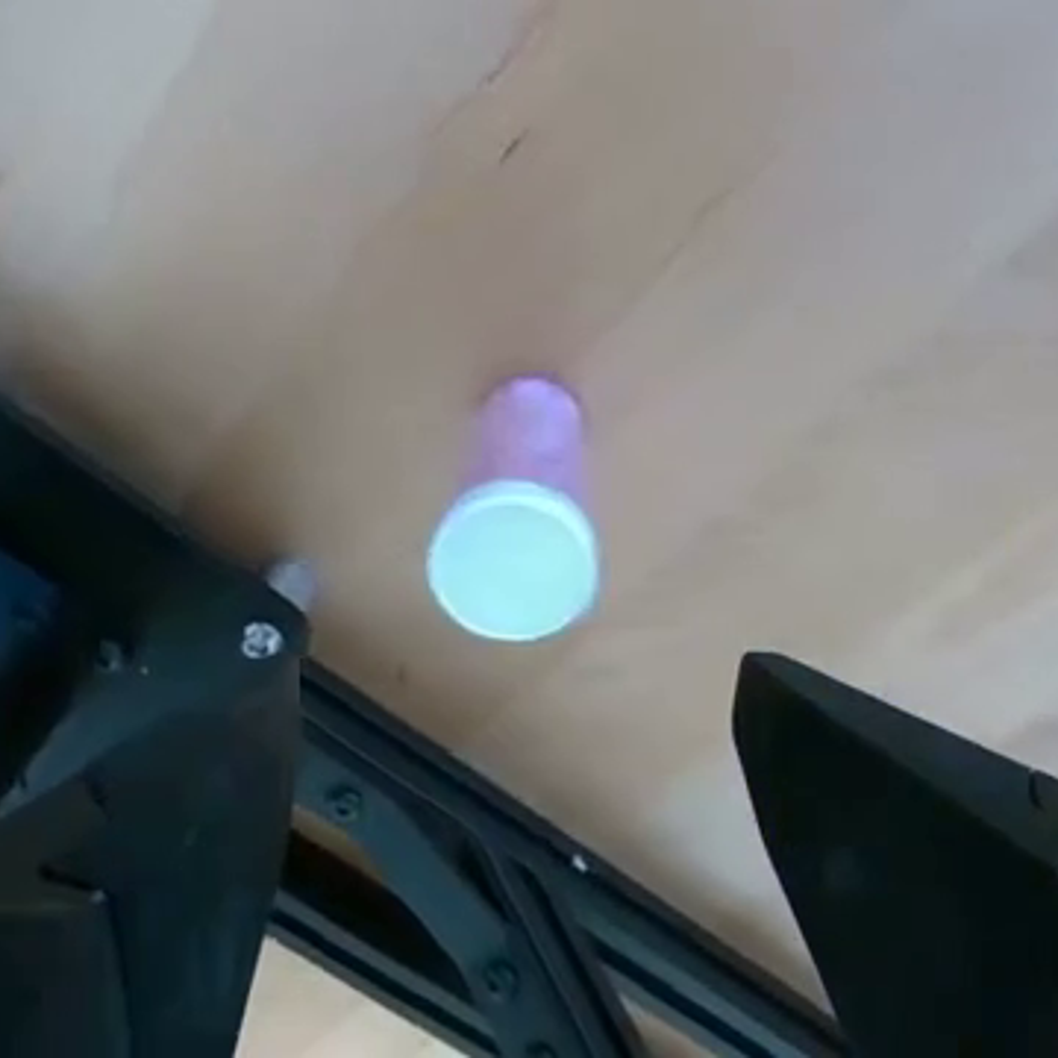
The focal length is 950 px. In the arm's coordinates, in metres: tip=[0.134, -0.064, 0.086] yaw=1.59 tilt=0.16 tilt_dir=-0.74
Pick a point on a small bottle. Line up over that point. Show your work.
Small bottle: pixel (512, 559)
Where the gripper would land: (522, 524)
Gap right in the image ≈ -0.001 m
Gap up in the image ≈ -0.006 m
Image right, in the arm's axes = (cos(yaw), sin(yaw)) = (cos(1.59), sin(1.59)) = (-0.019, 1.000)
Image up, in the arm's axes = (-sin(yaw), cos(yaw)) = (-1.000, -0.019)
Move = gap right · image right + gap up · image up = -0.001 · (-0.019, 1.000) + (-0.006) · (-1.000, -0.019) = (0.006, -0.001) m
New position = tip + move = (0.134, -0.064) + (0.006, -0.001) = (0.140, -0.065) m
Length of the move = √(0.006² + (-0.001)²) = 0.006 m
Lined up before moving (within 0.02 m)? 0.006 < 0.02, so yes
